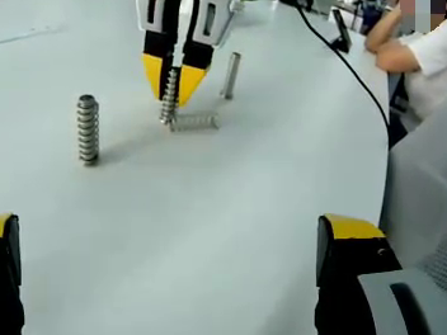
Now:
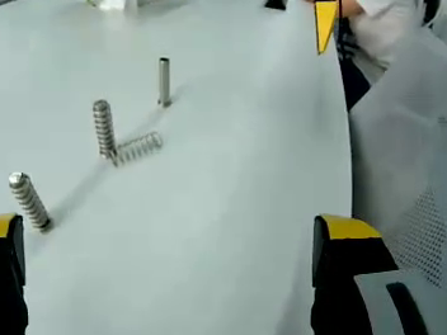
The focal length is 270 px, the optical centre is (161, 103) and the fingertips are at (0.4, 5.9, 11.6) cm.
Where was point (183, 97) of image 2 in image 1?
[244, 97]
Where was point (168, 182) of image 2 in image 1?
[218, 157]
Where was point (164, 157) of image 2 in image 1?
[217, 139]
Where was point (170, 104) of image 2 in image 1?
[231, 99]
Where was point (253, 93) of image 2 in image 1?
[308, 110]
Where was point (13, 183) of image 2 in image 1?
[82, 104]
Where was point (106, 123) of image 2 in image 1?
[174, 90]
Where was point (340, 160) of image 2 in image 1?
[374, 183]
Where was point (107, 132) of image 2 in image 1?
[173, 99]
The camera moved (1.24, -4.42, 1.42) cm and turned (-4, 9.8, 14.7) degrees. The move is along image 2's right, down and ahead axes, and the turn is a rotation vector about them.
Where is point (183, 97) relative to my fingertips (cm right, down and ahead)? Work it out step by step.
In image 1: (244, 97)
Lens distortion: small
With the camera's turn undone = (244, 97) rotated by (4, -9.8, -14.7) degrees = (190, 64)
Disparity in y = 64 - 97 = -33 px
Pixels from centre = 64 - 103 = -39 px
Depth = (focal length · move down - pixels from centre · move ahead) / disparity = (270 · (-4.42) - (-39) · 1.42) / (-33) = (-1193.4 - (-55.38)) / (-33) = -1138.02 / (-33) = 34.5 cm
Right of the camera ≈ 2.7 cm
Down from the camera ≈ -0.9 cm
From the fingertips = (right, down, depth) - fingertips = (2.7, -0.9, 34.5) - (0.4, 5.9, 11.6) = (2.3, -6.8, 22.9) cm
Between the fingers? no
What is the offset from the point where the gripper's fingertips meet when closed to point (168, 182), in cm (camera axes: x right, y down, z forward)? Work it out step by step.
In image 1: (218, 157)
Lens distortion: small
With the camera's turn undone = (218, 157) rotated by (4, -9.8, -14.7) degrees = (180, 127)
Disparity in y = 127 - 182 = -55 px
Pixels from centre = 127 - 103 = 24 px
Depth = (focal length · move down - pixels from centre · move ahead) / disparity = (270 · (-4.42) - 24 · 1.42) / (-55) = (-1193.4 - 34.08) / (-55) = -1227.48 / (-55) = 22.3 cm
Right of the camera ≈ 0.5 cm
Down from the camera ≈ 6.7 cm
From the fingertips = (right, down, depth) - fingertips = (0.5, 6.7, 22.3) - (0.4, 5.9, 11.6) = (0.1, 0.8, 10.7) cm
Between the fingers? no
